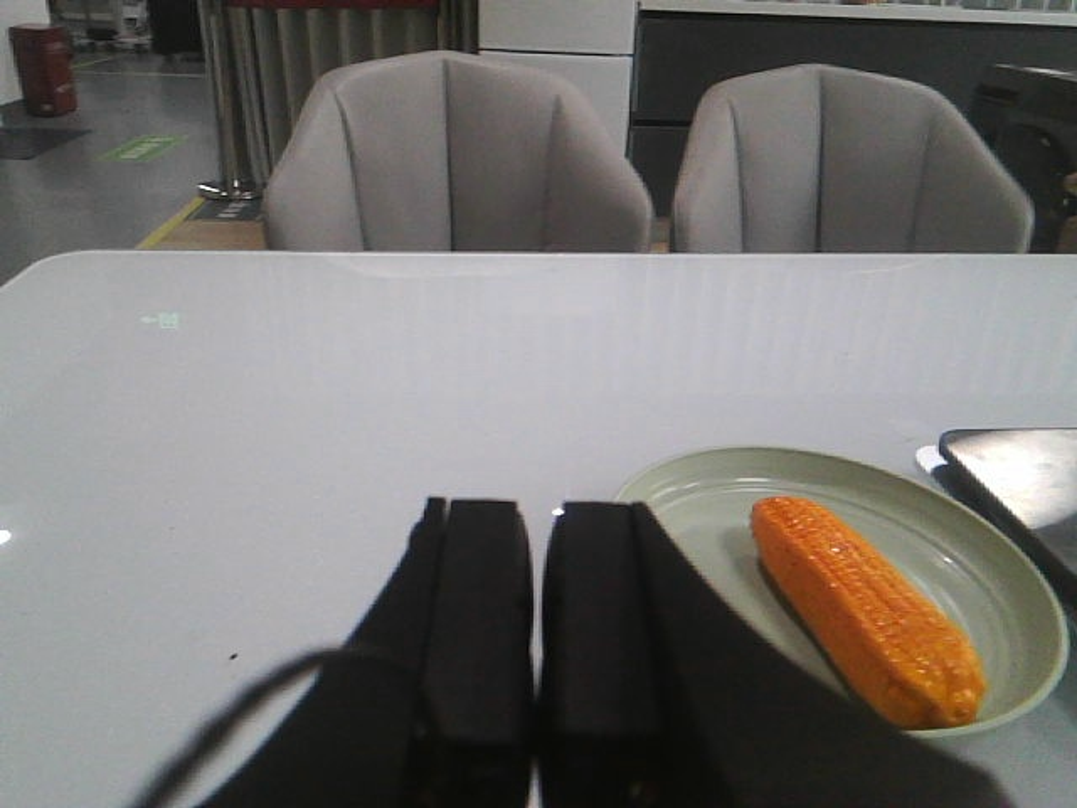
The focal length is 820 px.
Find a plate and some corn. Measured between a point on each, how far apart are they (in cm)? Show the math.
Plate: pixel (951, 554), depth: about 40.9 cm
Corn: pixel (899, 652), depth: about 31.0 cm
Offset across the image: about 7.0 cm
Depth offset = 40.9 - 31.0 = 9.9 cm
Straight-line distance = sqrt(offset across the image^2 + depth offset^2) = sqrt(7.0^2 + 9.9^2) = 12.1 cm
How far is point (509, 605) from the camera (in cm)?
9.0
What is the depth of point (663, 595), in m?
0.09
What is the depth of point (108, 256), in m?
0.82
